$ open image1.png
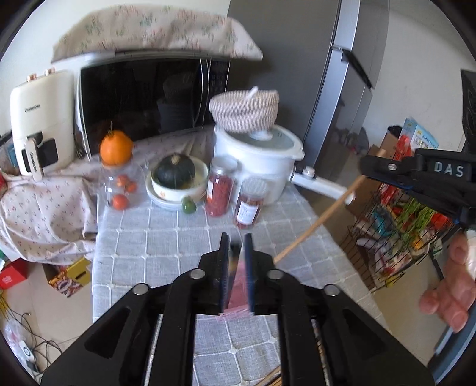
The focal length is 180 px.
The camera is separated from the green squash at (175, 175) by 42.1 cm.
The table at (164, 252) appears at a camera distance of 35.6 cm.
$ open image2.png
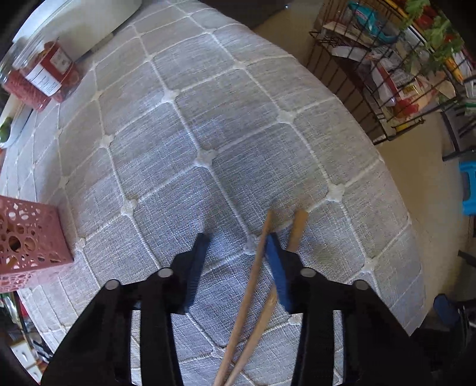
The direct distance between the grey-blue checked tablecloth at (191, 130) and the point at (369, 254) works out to 17.7 cm.
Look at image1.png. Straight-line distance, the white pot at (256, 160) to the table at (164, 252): 28.6 cm.
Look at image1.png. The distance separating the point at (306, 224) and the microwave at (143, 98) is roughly 56.9 cm.
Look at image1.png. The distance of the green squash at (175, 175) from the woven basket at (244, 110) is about 22.0 cm.
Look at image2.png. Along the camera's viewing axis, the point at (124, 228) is 12.4 cm out.
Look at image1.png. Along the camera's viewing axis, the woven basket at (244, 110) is 37.4 cm out.
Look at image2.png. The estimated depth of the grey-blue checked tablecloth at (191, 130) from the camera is 13.2 cm.
